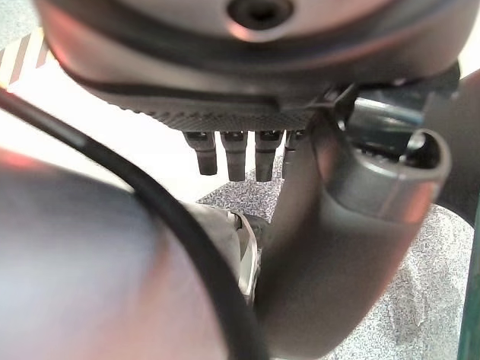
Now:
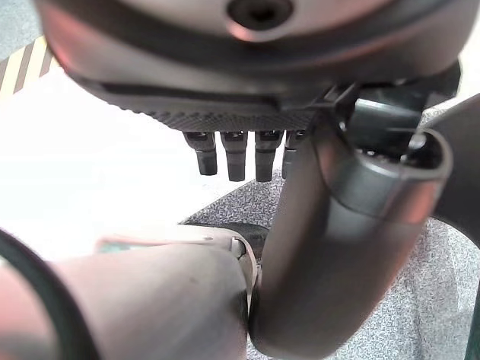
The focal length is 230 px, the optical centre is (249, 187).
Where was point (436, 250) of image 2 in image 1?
[429, 240]
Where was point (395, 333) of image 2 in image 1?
[392, 324]
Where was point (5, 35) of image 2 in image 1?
[2, 27]
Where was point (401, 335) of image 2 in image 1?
[397, 325]
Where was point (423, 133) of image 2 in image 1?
on the gripper
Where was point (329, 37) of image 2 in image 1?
on the gripper
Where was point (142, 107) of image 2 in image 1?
on the gripper
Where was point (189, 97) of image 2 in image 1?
on the gripper
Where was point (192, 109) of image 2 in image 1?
on the gripper
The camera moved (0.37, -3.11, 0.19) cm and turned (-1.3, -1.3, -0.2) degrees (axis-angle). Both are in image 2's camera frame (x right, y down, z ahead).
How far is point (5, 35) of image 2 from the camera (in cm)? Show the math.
In image 1: (2, 27)
Lens distortion: too large to triangulate
Estimated depth ≈ 48.4 cm
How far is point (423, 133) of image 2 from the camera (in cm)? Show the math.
In image 1: it moves with the camera, so can't triangulate
Estimated depth ≈ 5.7 cm
